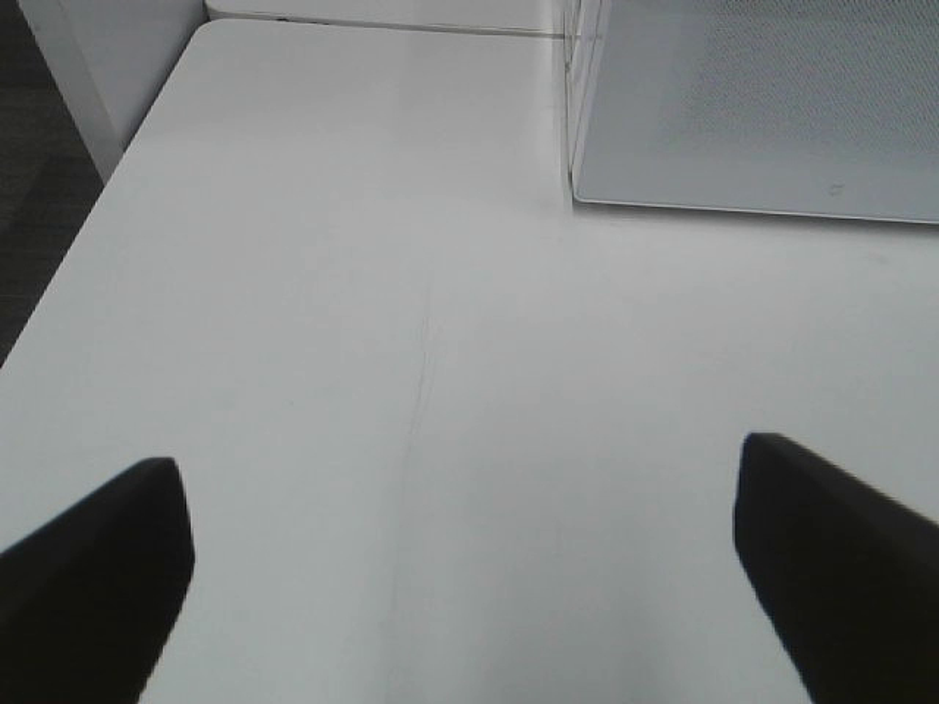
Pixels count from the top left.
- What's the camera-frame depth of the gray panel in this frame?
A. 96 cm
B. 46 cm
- B
